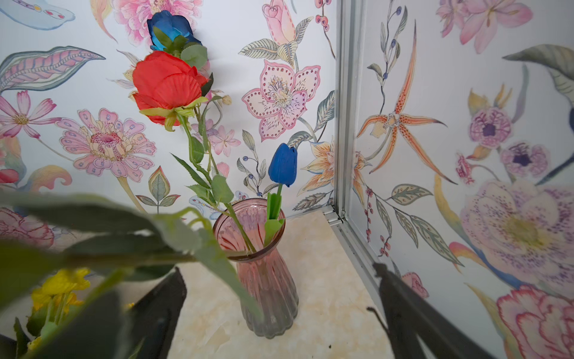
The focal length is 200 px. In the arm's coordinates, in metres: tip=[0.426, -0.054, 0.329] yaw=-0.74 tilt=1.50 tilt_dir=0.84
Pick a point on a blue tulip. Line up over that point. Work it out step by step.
Blue tulip: pixel (284, 162)
Spot straight below the gripper: below the picture
Gap right in the picture ~ 0.001 m
Gap up in the picture ~ 0.140 m
Picture right, in the arm's axes = (cos(yaw), sin(yaw)) = (cos(-0.74), sin(-0.74)) = (0.738, -0.674)
Picture up, in the arm's axes = (-sin(yaw), cos(yaw)) = (0.674, 0.738)
Move = gap right * picture right + gap up * picture up = 0.001 * (0.738, -0.674) + 0.140 * (0.674, 0.738) = (0.095, 0.103) m
Goal = tip + move = (0.426, -0.054) + (0.095, 0.103) = (0.521, 0.049) m
Distance to move = sqrt(0.095**2 + 0.103**2) = 0.140 m
Already lined up (within 0.02 m)? 0.140 >= 0.02, so no
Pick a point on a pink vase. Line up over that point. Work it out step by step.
Pink vase: pixel (264, 274)
Spot straight below the gripper: below the picture
Gap right in the picture ~ -0.047 m
Gap up in the picture ~ 0.115 m
Picture right, in the arm's axes = (cos(yaw), sin(yaw)) = (cos(-0.74), sin(-0.74)) = (0.738, -0.674)
Picture up, in the arm's axes = (-sin(yaw), cos(yaw)) = (0.674, 0.738)
Move = gap right * picture right + gap up * picture up = -0.047 * (0.738, -0.674) + 0.115 * (0.674, 0.738) = (0.043, 0.117) m
Goal = tip + move = (0.426, -0.054) + (0.043, 0.117) = (0.469, 0.063) m
Distance to move = sqrt(0.043**2 + 0.117**2) = 0.125 m
Already lined up (within 0.02 m)? 0.125 >= 0.02, so no
